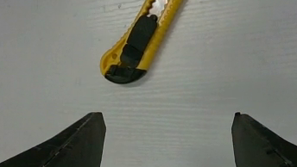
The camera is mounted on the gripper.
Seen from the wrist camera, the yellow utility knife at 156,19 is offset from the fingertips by 0.7 centimeters to the left.
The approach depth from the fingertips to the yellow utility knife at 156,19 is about 9.5 centimeters.
